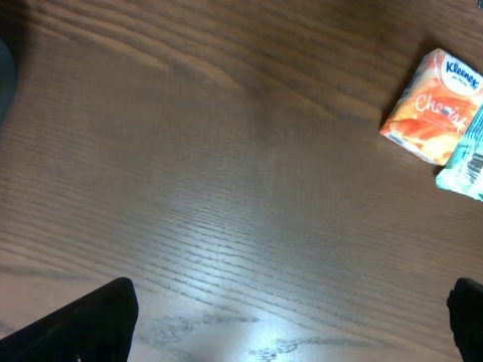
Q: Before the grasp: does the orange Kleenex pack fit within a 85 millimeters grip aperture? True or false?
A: true
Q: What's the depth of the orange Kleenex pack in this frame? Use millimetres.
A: 240
